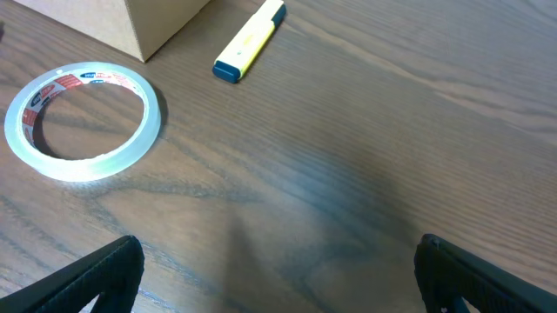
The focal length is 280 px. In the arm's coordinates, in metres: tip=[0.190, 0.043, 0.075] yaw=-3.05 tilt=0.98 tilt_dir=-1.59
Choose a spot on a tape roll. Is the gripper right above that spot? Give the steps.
Tape roll: at (76, 74)
Going straight down, the gripper lands at: (251, 286)
Offset right in the picture ≈ -0.143 m
Offset up in the picture ≈ 0.141 m
Picture right, in the arm's axes = (cos(yaw), sin(yaw)) = (cos(-3.05), sin(-3.05)) = (-0.996, -0.091)
Picture up, in the arm's axes = (-sin(yaw), cos(yaw)) = (0.091, -0.996)
Move = offset right · picture right + offset up · picture up = -0.143 · (-0.996, -0.091) + 0.141 · (0.091, -0.996) = (0.155, -0.127) m
New position = tip + move = (0.190, 0.043) + (0.155, -0.127) = (0.345, -0.084) m
Length of the move = √(0.155² + (-0.127)²) = 0.200 m
Lined up (within 0.02 m)? 0.200 ≥ 0.02, so no
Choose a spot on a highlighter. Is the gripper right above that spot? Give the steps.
Highlighter: at (232, 62)
Going straight down, the gripper lands at: (251, 286)
Offset right in the picture ≈ -0.028 m
Offset up in the picture ≈ 0.169 m
Picture right, in the arm's axes = (cos(yaw), sin(yaw)) = (cos(-3.05), sin(-3.05)) = (-0.996, -0.091)
Picture up, in the arm's axes = (-sin(yaw), cos(yaw)) = (0.091, -0.996)
Move = offset right · picture right + offset up · picture up = -0.028 · (-0.996, -0.091) + 0.169 · (0.091, -0.996) = (0.043, -0.166) m
New position = tip + move = (0.190, 0.043) + (0.043, -0.166) = (0.233, -0.123) m
Length of the move = √(0.043² + (-0.166)²) = 0.171 m
Lined up (within 0.02 m)? 0.171 ≥ 0.02, so no
